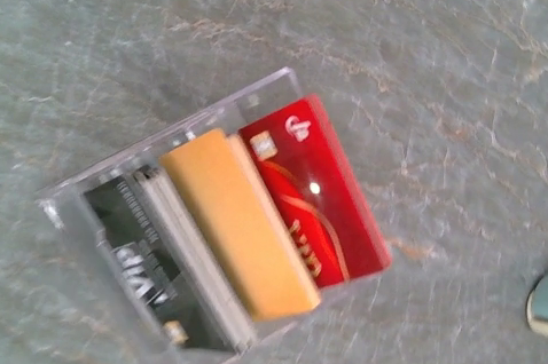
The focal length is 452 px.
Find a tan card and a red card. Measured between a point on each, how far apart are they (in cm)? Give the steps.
Tan card: at (239, 224), depth ≈ 19.7 cm
Red card: at (314, 201), depth ≈ 20.2 cm
Offset across the image ≈ 3.5 cm
Depth offset = 20.2 - 19.7 = 0.5 cm
Distance = √(offset across the image² + depth offset²) = √(3.5² + 0.5²) = 3.5 cm
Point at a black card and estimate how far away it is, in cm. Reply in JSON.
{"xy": [148, 266], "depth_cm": 19.6}
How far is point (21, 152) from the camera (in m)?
0.21
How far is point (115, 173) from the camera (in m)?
0.18
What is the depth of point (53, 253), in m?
0.21
